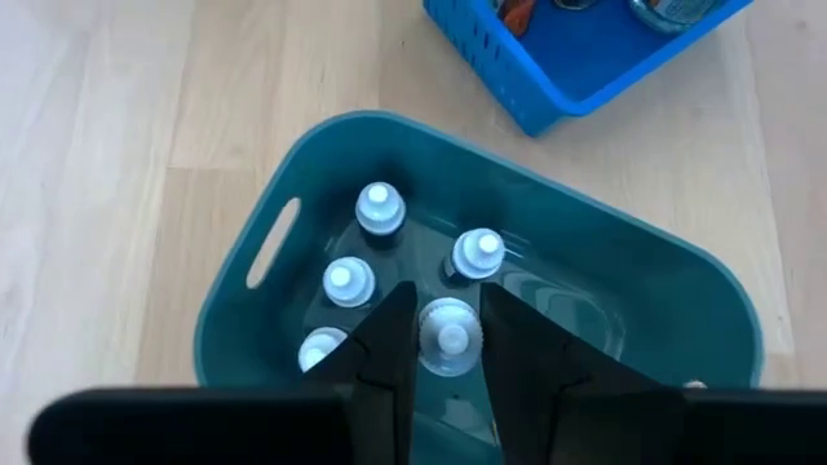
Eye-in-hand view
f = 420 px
Question: Tell me the width of the small white-capped bottle seen at (349, 279) in the real world.
Answer: 1.7 centimeters

Question: I need the actual distance from the teal tray seen at (624, 283) to the small white-capped bottle seen at (349, 279), not the on-screen one.
Answer: 10.4 centimeters

Question: Need the closer of the teal tray and the small white-capped bottle seen at (349, 279) to the camera.
Answer: The small white-capped bottle

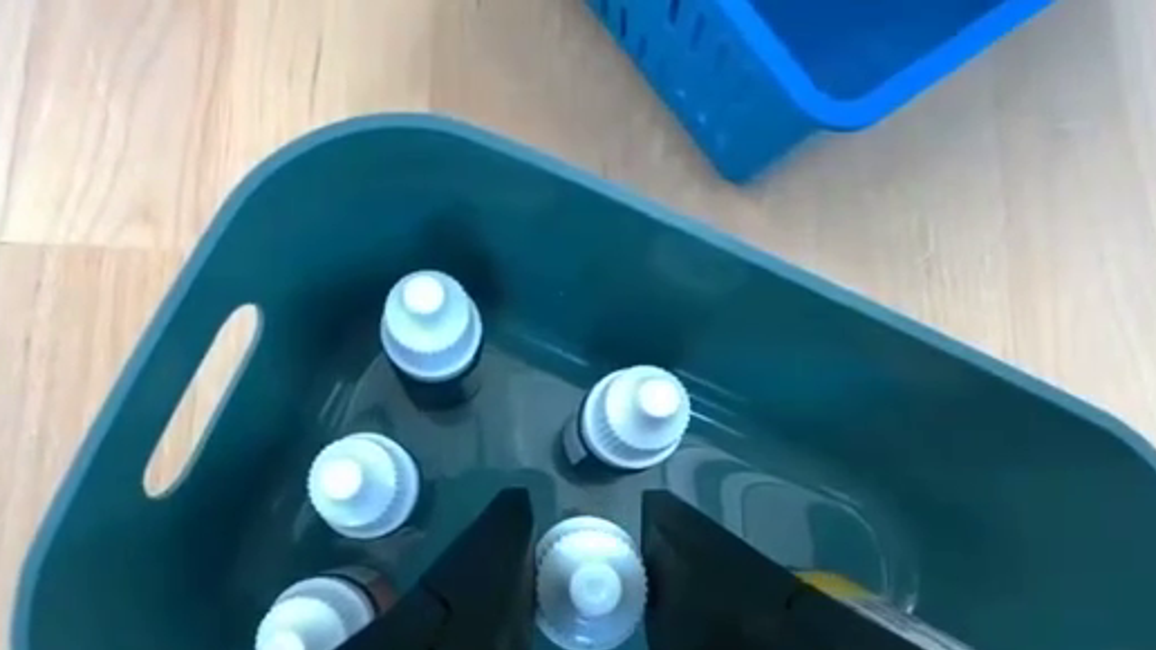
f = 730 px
Question: I need the actual distance from the small white-capped bottle seen at (364, 480) to the teal bin seen at (908, 469), not the on-screen one.
Answer: 10.2 centimeters

Question: Need the closer of the teal bin and the small white-capped bottle seen at (364, 480) to the camera.
Answer: The small white-capped bottle

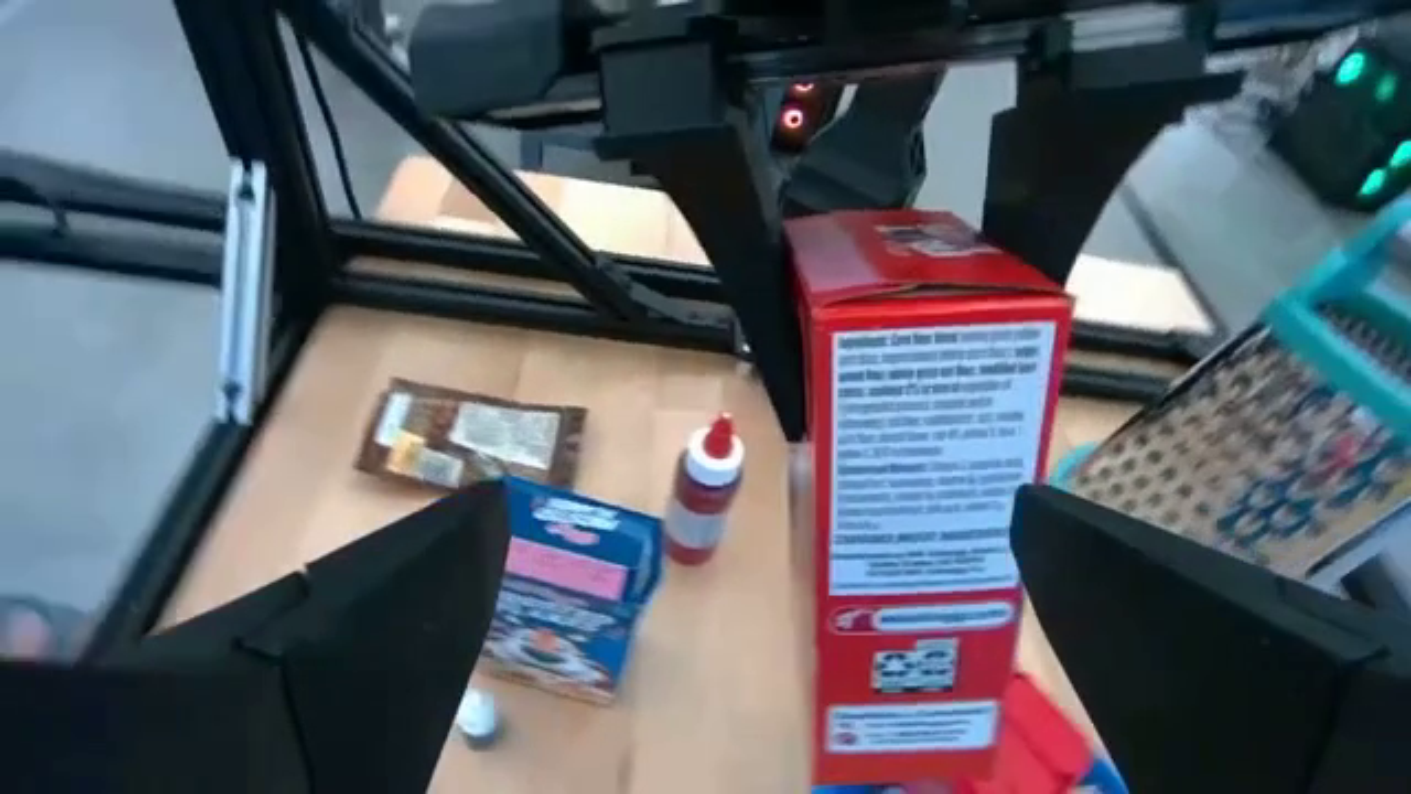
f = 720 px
Question: I need the actual distance from the brown packet seen at (448, 437) to the red-capped bottle seen at (713, 459), not the on-screen one.
Answer: 17.3 centimeters

Question: Need the closer of the red-capped bottle and the box seen at (938, 318) to the camera.
Answer: The box

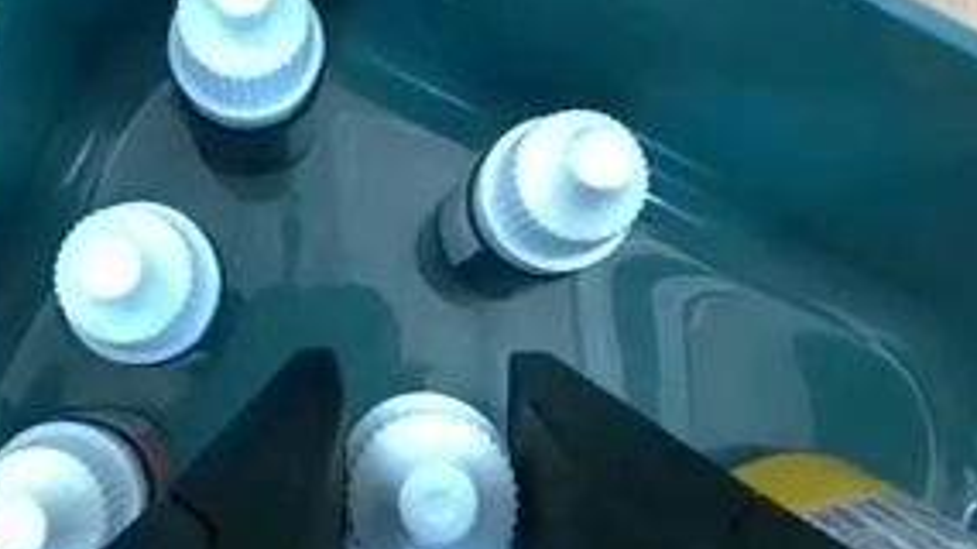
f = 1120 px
Question: I need the actual distance from the teal bin seen at (954, 283) to the small white-capped bottle seen at (138, 283), not the on-screen one.
Answer: 10.0 centimeters

Question: Need the closer of the teal bin and the small white-capped bottle seen at (138, 283) to the camera.
Answer: The small white-capped bottle

